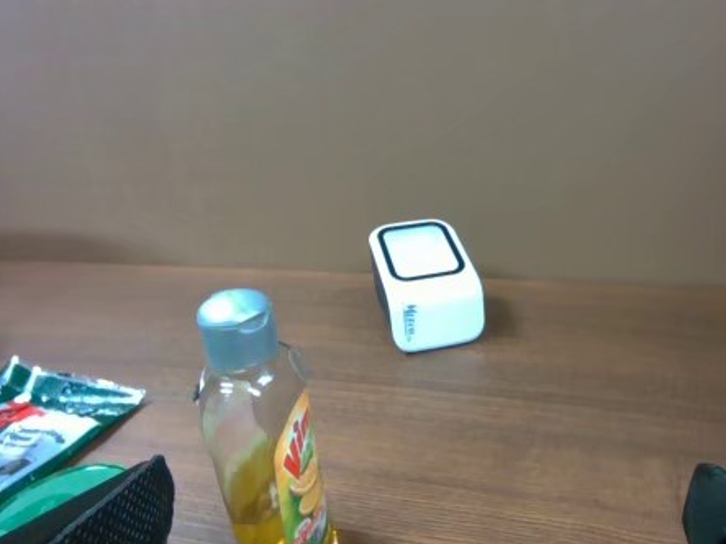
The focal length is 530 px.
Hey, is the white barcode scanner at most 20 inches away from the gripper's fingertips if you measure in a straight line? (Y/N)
Y
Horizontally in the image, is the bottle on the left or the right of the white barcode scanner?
left
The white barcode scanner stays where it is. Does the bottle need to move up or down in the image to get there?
up
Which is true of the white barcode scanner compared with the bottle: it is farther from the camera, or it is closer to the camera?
farther
